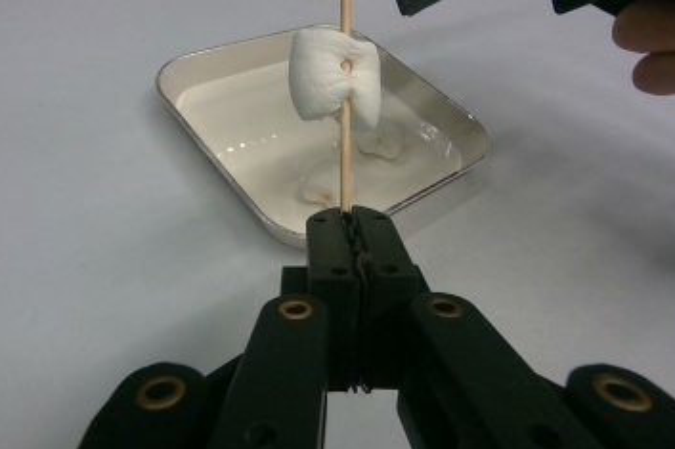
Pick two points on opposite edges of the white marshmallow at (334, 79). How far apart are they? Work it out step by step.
True size: about 2.5 cm
Endpoints: (334, 31), (334, 111)
Apparent size = 111 - 31 = 80 px
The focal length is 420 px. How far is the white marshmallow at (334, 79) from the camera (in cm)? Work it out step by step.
Distance = focal length * true size / apparent size = 420 * 2.5 / 80 = 13.1 cm
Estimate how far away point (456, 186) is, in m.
0.236
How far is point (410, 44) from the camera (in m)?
0.327
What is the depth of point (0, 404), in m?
0.138
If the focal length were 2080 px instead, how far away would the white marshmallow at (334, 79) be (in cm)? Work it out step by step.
Distance = focal length * true size / apparent size = 2080 * 2.5 / 80 = 65.0 cm
